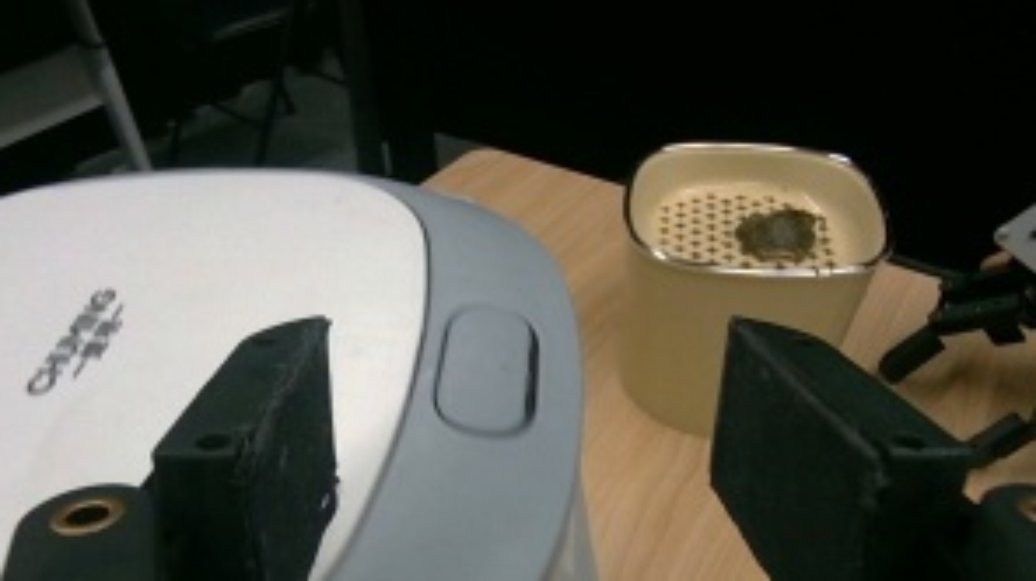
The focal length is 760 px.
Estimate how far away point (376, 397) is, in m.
0.162
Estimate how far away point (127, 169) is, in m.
2.115
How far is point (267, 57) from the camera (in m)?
2.495
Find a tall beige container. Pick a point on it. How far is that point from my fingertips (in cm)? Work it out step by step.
Where the fingertips would meet: pixel (544, 412), depth ≈ 11.2 cm
Tall beige container: pixel (757, 218), depth ≈ 45.1 cm
Forward = object depth − fingertip depth = 45.1 − 11.2 = 33.9 cm
Right of the fingertips ≈ 15.7 cm
Down from the fingertips ≈ -11.0 cm
Total distance = √(forward² + right² + down²) = √(33.9² + 15.7² + (-11.0)²) = 38.9 cm
